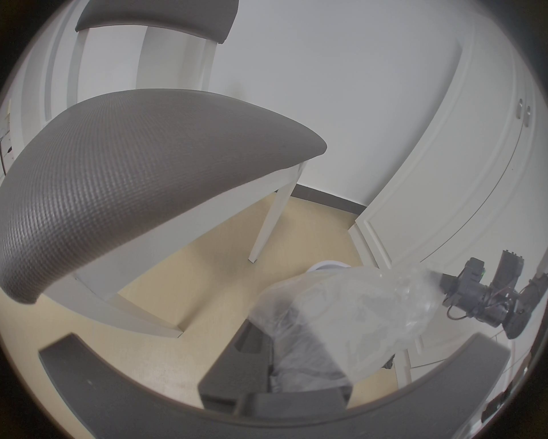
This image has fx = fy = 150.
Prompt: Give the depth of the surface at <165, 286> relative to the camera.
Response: 349 millimetres

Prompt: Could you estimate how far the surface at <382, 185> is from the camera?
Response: 880 millimetres

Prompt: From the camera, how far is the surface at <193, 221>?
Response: 103 millimetres

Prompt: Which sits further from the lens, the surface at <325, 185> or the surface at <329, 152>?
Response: the surface at <325, 185>

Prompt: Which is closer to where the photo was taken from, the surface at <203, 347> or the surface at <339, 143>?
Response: the surface at <203, 347>

